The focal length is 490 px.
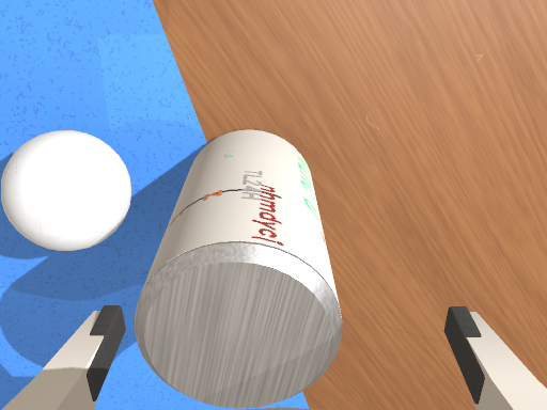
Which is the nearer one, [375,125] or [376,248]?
[375,125]

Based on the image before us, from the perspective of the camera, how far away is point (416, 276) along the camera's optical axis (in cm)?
28.8

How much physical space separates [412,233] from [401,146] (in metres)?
0.053

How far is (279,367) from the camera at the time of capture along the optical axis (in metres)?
0.156

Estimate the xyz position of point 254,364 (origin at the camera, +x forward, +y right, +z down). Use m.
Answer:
(0.156, -0.006, 0.051)

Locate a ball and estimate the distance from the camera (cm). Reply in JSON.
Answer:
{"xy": [65, 190], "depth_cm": 20.4}

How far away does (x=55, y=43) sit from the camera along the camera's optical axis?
22.9 centimetres

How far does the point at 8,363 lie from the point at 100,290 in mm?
88

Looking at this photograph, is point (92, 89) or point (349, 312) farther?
point (349, 312)

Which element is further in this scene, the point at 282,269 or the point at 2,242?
the point at 2,242

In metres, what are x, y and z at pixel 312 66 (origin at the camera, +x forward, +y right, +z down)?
(0.235, 0.019, -0.067)

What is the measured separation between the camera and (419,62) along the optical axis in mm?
235

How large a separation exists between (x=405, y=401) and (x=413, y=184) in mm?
162

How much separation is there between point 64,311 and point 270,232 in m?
0.200

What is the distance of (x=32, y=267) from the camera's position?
28.2 cm

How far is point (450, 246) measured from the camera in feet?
0.917

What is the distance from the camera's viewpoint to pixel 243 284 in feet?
0.467

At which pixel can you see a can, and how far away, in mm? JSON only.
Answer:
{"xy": [241, 279], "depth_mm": 142}

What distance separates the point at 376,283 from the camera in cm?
29.0
